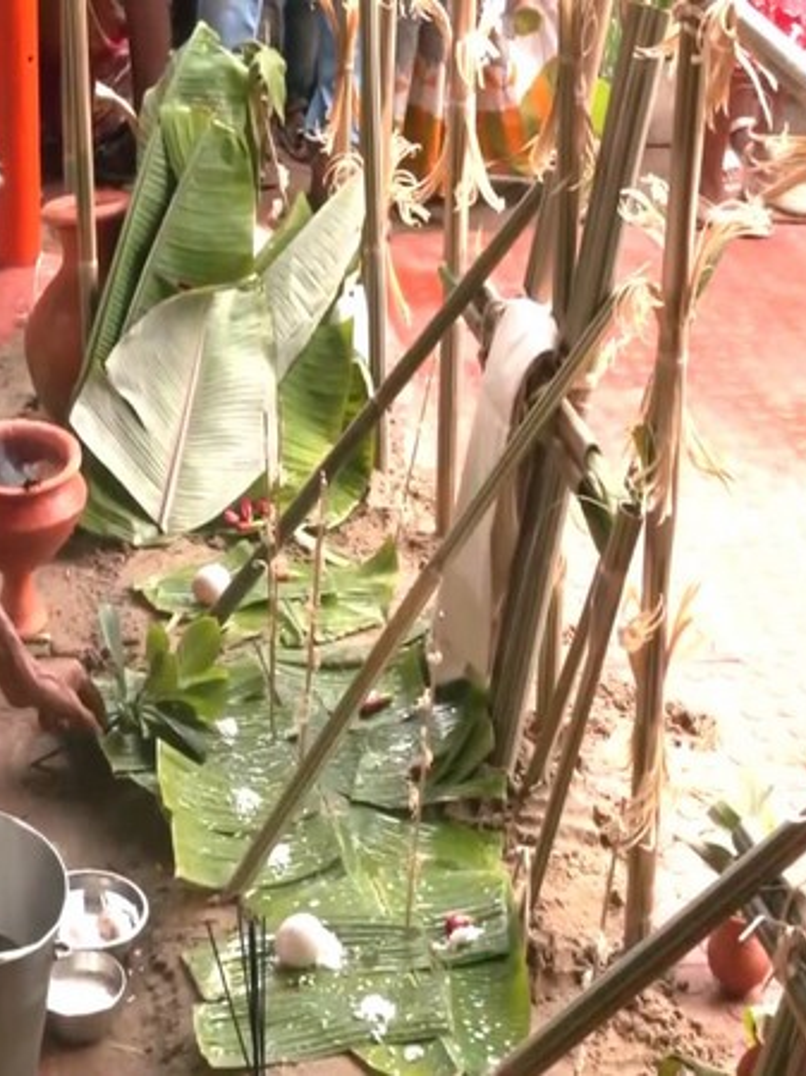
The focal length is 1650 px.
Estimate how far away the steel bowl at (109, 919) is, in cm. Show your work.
Edge pixels: (64, 904), (148, 921)
True span ≈ 8.7 cm
Span in the image = √((148 − 64)² + (921 − 904)²) = 86 px
Depth = focal length × true span / span in the image = 1650 × 8.7 / 86 = 166.9 cm
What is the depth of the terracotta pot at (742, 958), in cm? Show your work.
Edge pixels: (718, 926), (755, 991)
True span ≈ 7.2 cm
Span in the image = √((755 − 718)² + (991 − 926)²) = 75 px
Depth = focal length × true span / span in the image = 1650 × 7.2 / 75 = 158.4 cm
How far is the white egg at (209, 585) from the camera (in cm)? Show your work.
Edge pixels: (223, 565), (195, 603)
True span ≈ 6.0 cm
Span in the image = √((223 − 195)² + (603 − 565)²) = 47 px
Depth = focal length × true span / span in the image = 1650 × 6.0 / 47 = 210.6 cm
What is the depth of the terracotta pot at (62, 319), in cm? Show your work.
Edge pixels: (116, 188), (50, 419)
True span ≈ 34.7 cm
Span in the image = √((116 − 50)² + (419 − 188)²) = 240 px
Depth = focal length × true span / span in the image = 1650 × 34.7 / 240 = 238.6 cm
